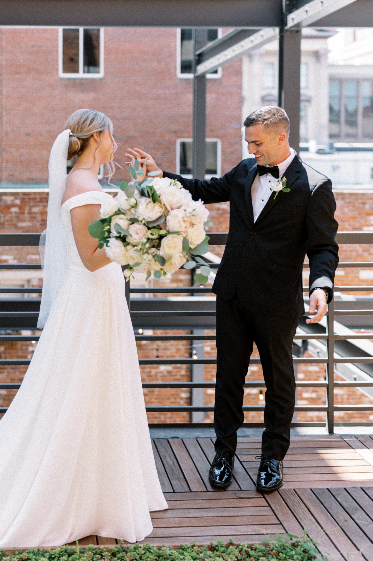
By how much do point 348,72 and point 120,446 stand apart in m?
39.4

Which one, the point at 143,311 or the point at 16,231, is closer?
the point at 143,311

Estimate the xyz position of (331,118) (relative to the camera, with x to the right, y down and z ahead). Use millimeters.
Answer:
(8165, -9125, 38029)

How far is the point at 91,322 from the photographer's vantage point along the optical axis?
2606 mm

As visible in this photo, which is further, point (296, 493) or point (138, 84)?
point (138, 84)

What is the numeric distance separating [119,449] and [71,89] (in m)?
15.3

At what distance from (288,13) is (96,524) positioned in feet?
14.3

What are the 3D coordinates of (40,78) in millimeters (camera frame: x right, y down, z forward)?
(-3605, -4994, 16524)

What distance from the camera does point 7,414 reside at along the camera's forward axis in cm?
279

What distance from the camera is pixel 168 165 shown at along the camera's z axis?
17.1 meters

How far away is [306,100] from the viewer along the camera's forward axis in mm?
34475

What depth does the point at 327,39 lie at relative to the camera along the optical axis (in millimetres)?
33522

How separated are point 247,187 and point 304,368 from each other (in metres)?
12.3

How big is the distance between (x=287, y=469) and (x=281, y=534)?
0.69m

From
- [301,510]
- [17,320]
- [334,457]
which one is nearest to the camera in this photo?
[301,510]

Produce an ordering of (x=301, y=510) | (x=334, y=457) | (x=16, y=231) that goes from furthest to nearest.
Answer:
1. (x=16, y=231)
2. (x=334, y=457)
3. (x=301, y=510)

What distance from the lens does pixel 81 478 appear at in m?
2.57

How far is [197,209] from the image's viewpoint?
239 centimetres

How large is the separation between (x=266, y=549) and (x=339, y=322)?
19.7 feet

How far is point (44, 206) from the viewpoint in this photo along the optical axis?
47.1 feet

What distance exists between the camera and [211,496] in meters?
3.03

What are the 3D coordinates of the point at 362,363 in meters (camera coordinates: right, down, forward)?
(1.12, 0.52, 4.36)

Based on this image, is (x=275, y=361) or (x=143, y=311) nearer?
(x=275, y=361)
